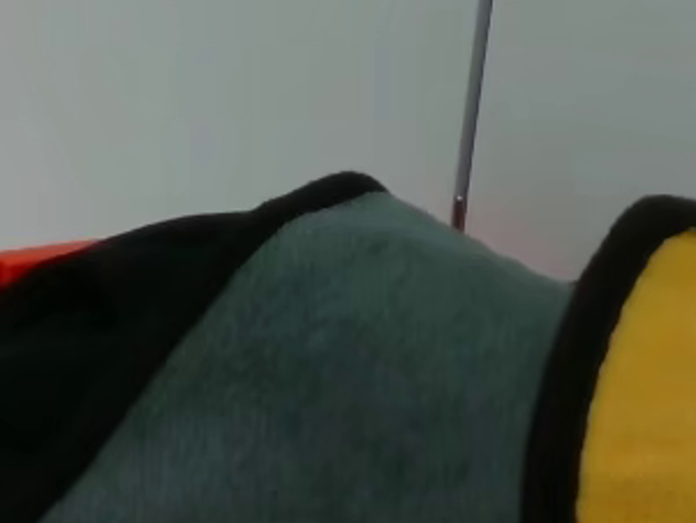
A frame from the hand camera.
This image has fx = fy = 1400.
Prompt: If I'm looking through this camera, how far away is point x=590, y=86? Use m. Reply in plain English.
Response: Its depth is about 0.378 meters.

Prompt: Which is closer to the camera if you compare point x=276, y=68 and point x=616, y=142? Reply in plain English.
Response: Point x=616, y=142 is closer to the camera.

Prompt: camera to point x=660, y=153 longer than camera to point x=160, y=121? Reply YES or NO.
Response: NO

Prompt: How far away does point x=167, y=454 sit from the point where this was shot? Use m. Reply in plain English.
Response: It's about 0.250 meters away.

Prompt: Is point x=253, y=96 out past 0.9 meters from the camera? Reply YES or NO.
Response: NO

